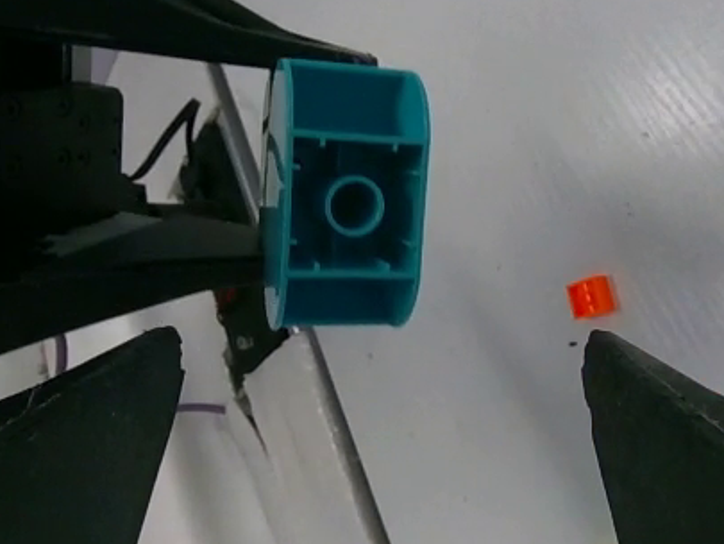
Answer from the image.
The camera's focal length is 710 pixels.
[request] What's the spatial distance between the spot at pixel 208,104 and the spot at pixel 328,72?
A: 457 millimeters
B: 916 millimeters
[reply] A
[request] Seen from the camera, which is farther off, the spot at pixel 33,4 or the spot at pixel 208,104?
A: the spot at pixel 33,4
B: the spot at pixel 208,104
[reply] B
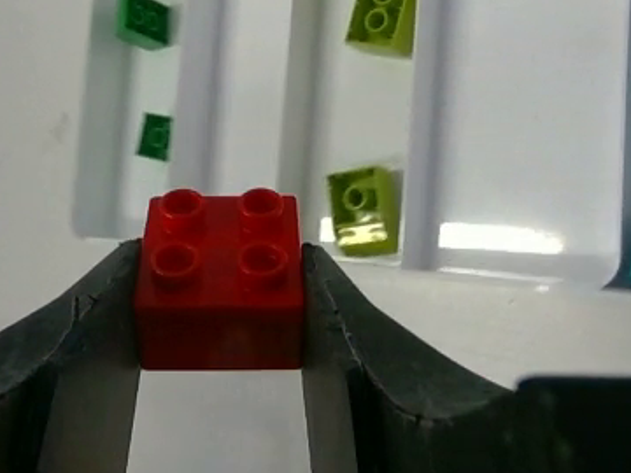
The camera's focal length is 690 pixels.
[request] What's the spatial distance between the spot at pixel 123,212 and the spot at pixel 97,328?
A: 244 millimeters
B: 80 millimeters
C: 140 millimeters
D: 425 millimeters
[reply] D
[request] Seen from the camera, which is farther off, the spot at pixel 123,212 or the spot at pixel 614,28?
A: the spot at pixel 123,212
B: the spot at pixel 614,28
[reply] A
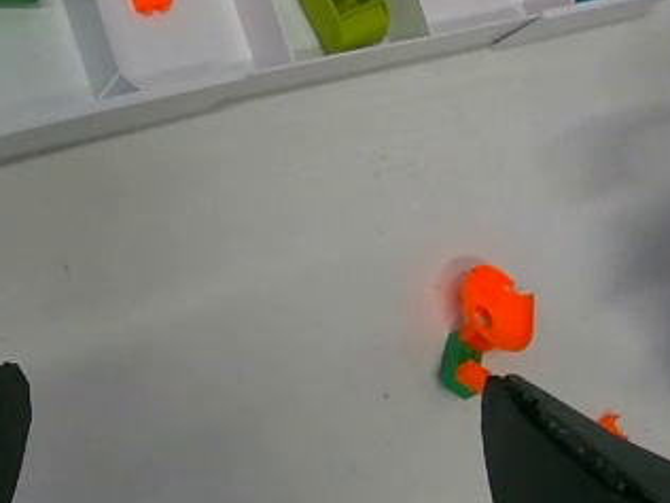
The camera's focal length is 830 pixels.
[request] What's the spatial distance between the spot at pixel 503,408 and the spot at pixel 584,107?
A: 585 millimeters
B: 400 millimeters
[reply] B
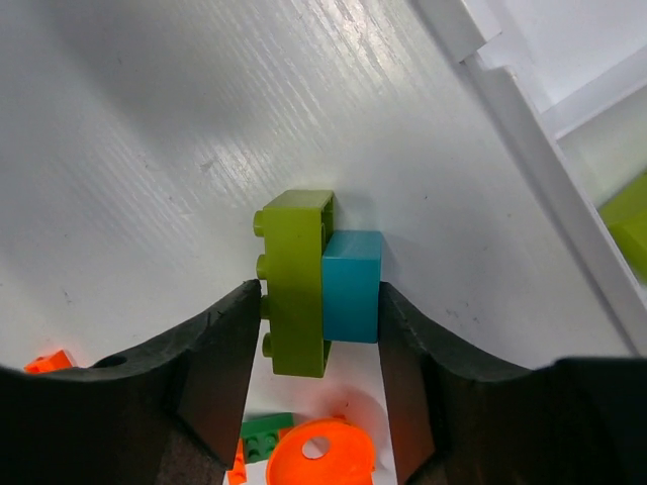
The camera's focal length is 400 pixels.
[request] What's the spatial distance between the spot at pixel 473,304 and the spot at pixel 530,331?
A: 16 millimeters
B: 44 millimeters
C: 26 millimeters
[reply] C
